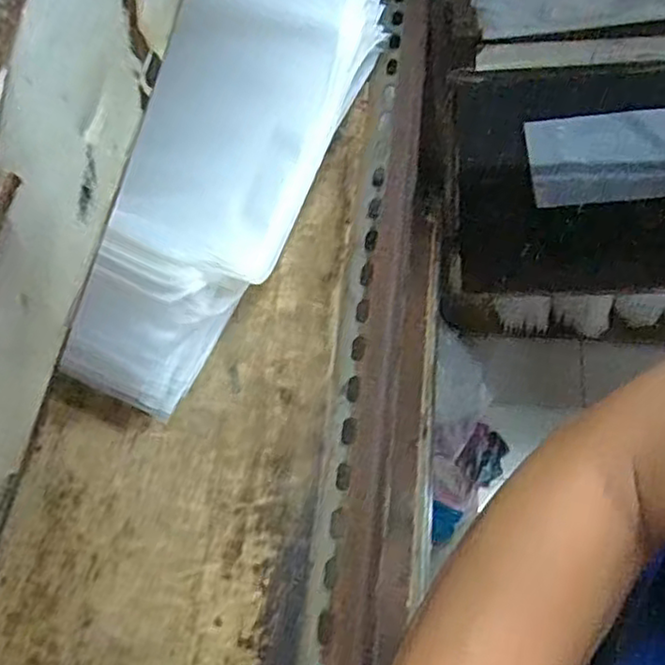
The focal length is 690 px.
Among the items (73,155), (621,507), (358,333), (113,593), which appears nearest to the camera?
(73,155)

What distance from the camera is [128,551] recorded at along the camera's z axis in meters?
0.383

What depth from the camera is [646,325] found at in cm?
139.3

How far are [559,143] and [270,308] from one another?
796 millimetres

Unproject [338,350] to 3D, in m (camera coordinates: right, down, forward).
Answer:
(0.004, 0.010, 0.410)

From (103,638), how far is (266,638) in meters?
0.084

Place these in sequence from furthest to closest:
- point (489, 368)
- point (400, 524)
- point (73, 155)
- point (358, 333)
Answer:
point (489, 368) → point (400, 524) → point (358, 333) → point (73, 155)

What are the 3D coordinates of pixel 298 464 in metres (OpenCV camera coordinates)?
(-0.018, 0.072, 0.386)

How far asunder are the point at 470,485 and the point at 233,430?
3.273 ft

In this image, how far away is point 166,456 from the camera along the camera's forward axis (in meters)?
0.400

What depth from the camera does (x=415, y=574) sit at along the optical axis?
648 mm

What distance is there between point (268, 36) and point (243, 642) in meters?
0.356

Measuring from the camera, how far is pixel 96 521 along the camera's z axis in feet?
1.294

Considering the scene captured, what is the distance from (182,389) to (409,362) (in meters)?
0.340

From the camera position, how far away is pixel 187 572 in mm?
373

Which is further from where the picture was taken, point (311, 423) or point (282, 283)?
point (282, 283)

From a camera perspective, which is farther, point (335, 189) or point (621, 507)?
point (335, 189)

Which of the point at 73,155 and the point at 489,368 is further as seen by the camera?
the point at 489,368

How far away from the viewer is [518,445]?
1.383m

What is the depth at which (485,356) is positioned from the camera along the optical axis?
4.222ft

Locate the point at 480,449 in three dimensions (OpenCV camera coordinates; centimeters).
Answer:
(29.0, 22.8, 134.6)

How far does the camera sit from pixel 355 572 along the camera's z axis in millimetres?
369

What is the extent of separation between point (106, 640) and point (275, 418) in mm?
137
